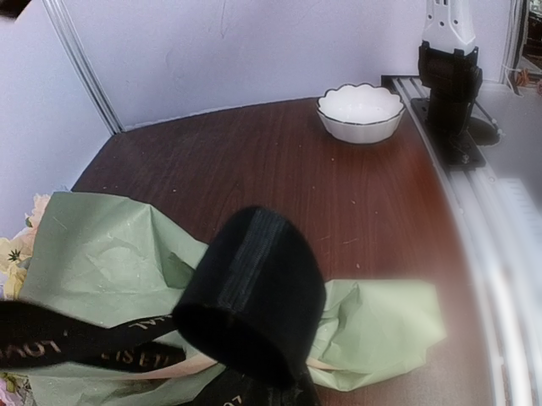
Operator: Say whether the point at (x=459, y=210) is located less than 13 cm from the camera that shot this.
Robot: nope
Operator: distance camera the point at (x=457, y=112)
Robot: ~33.5 cm
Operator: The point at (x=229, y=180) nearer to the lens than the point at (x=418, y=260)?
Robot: nope
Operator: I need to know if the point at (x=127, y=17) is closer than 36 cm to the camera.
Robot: nope
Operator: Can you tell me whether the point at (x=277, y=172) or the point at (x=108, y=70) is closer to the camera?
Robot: the point at (x=277, y=172)
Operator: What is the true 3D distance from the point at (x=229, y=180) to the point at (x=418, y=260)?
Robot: ~27.7 cm
